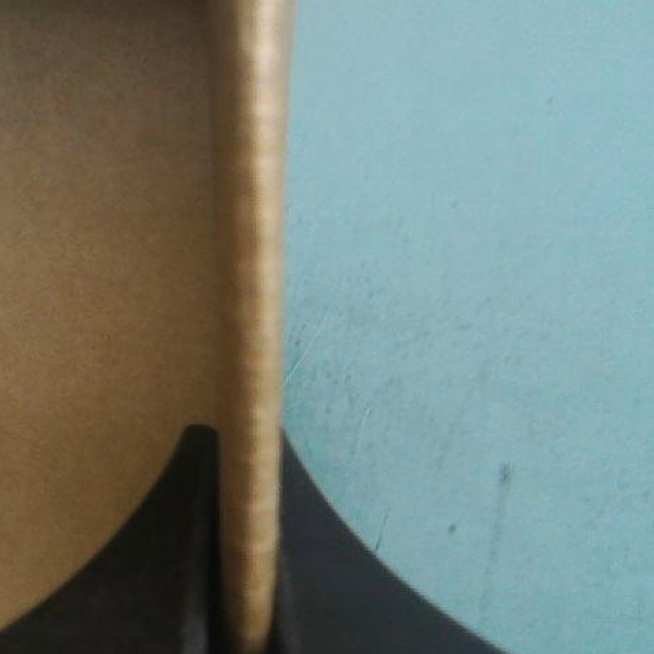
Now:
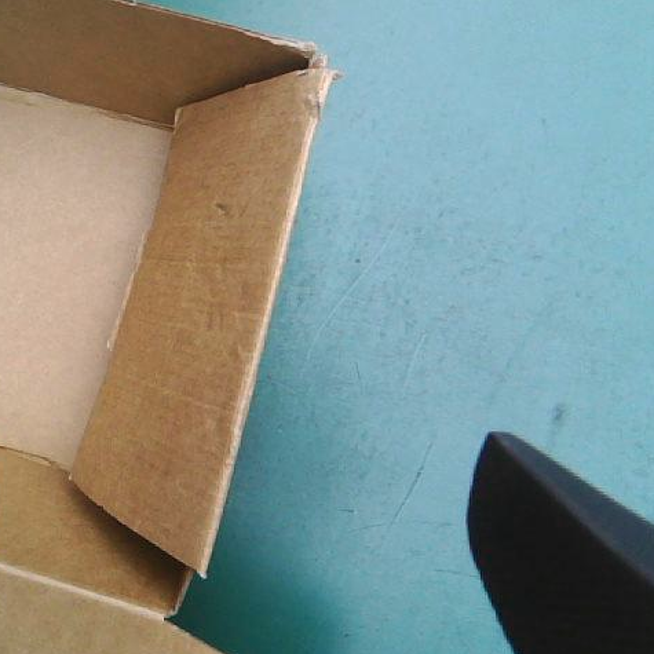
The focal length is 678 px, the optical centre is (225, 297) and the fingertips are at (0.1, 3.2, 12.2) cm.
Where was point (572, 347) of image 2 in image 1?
[509, 409]
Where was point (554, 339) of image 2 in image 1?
[491, 403]
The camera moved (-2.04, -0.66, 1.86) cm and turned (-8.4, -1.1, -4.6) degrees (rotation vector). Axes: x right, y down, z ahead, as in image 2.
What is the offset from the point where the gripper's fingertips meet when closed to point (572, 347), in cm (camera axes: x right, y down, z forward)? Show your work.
Match in image 1: (509, 409)
Lens distortion: small
Corrected for the turn = (509, 409) rotated by (8.4, 1.1, 4.6) degrees = (514, 332)
Disparity in x = 514 - 572 = -58 px
Pixels from centre = 514 - 225 = 289 px
Depth = (focal length · move right - pixels from centre · move ahead) / disparity = (678 · (-2.04) - 289 · 1.86) / (-58) = (-1383.12 - 537.54) / (-58) = -1920.66 / (-58) = 33.1 cm
Right of the camera ≈ 16.7 cm
Down from the camera ≈ 2.4 cm
Offset = (right, down, depth) - fingertips = (16.7, 2.4, 33.1) - (0.1, 3.2, 12.2) = (16.6, -0.8, 20.9) cm
Is that point where the fingertips would close? no
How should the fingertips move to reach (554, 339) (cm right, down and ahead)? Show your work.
Match in image 1: (491, 403)
Lens distortion: small
Corrected for the turn = (491, 403) rotated by (8.4, 1.1, 4.6) degrees = (497, 325)
Disparity in x = 497 - 554 = -57 px
Pixels from centre = 497 - 225 = 272 px
Depth = (focal length · move right - pixels from centre · move ahead) / disparity = (678 · (-2.04) - 272 · 1.86) / (-57) = (-1383.12 - 505.92) / (-57) = -1889.04 / (-57) = 33.1 cm
Right of the camera ≈ 15.9 cm
Down from the camera ≈ 2.0 cm
Offset = (right, down, depth) - fingertips = (15.9, 2.0, 33.1) - (0.1, 3.2, 12.2) = (15.8, -1.2, 20.9) cm
Is that point where the fingertips would close? no
